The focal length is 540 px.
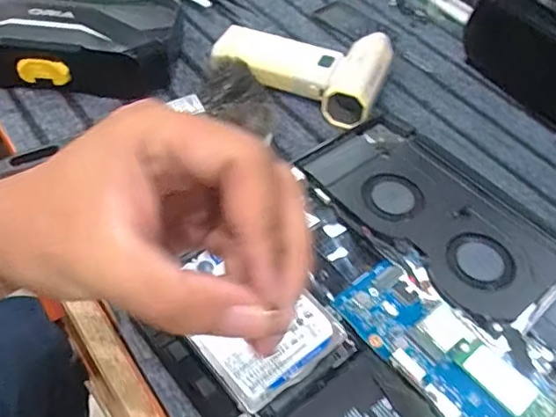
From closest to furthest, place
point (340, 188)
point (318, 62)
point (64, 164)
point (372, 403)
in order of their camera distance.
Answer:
point (64, 164)
point (372, 403)
point (340, 188)
point (318, 62)

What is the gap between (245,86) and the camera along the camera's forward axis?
0.422 metres

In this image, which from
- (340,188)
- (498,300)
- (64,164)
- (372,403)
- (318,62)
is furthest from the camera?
(318,62)

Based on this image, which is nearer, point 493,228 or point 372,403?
point 372,403

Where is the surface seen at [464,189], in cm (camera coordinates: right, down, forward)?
(13.0, -1.3, 37.5)

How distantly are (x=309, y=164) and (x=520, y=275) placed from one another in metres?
0.155

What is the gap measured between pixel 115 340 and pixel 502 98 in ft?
1.236

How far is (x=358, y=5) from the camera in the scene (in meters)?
0.566

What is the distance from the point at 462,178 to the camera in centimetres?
38.5

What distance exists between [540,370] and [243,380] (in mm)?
163

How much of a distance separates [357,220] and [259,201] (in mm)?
194

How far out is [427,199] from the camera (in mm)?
367

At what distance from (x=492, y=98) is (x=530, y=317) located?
0.753 ft

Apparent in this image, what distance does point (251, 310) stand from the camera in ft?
0.549

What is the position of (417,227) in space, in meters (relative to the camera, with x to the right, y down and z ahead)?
(0.091, 0.012, 0.352)

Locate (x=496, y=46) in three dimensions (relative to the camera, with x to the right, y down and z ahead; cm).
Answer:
(19.3, -14.4, 47.7)

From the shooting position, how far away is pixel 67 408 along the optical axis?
0.546m

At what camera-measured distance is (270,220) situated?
0.171m

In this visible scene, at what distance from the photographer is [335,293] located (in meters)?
0.323

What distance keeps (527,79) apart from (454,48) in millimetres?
86

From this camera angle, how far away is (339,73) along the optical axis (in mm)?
435

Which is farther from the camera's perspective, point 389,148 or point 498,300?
point 389,148

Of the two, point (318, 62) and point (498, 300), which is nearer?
point (498, 300)
